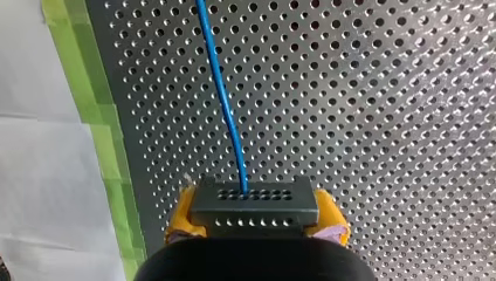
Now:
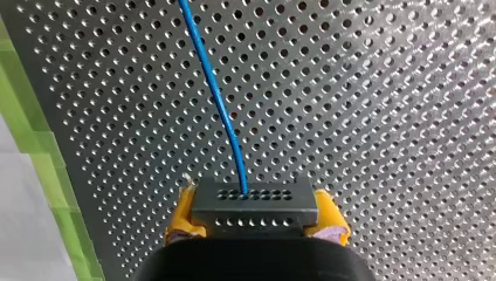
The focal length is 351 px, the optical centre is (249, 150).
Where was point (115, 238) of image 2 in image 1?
[161, 211]
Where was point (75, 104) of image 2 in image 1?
[141, 80]
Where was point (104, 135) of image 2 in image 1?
[165, 111]
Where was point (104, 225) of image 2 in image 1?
[153, 198]
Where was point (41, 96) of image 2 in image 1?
[109, 70]
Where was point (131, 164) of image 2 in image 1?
[187, 142]
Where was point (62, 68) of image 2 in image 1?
[133, 44]
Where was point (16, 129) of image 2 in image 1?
[81, 100]
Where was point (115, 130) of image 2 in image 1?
[176, 108]
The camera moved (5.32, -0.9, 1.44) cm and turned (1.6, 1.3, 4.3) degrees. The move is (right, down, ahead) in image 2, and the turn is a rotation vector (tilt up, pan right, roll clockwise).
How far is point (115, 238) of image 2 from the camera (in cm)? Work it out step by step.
In image 1: (161, 211)
Lens distortion: small
Corrected for the turn = (161, 211) rotated by (-1.6, -1.3, -4.3) degrees = (157, 228)
Parallax in x = 157 - 115 = 42 px
Pixels from centre = 157 - 249 = -92 px
Depth = (focal length * move right - pixels from centre * move ahead) / parallax = (351 * 5.32 - (-92) * 1.44) / 42 = (1867.32 - (-132.48)) / 42 = 1999.8 / 42 = 47.6 cm
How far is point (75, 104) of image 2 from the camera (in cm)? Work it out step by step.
In image 1: (141, 80)
Lens distortion: small
Corrected for the turn = (141, 80) rotated by (-1.6, -1.3, -4.3) degrees = (128, 98)
Parallax in x = 128 - 75 = 53 px
Pixels from centre = 128 - 249 = -121 px
Depth = (focal length * move right - pixels from centre * move ahead) / parallax = (351 * 5.32 - (-121) * 1.44) / 53 = (1867.32 - (-174.24)) / 53 = 2041.56 / 53 = 38.5 cm
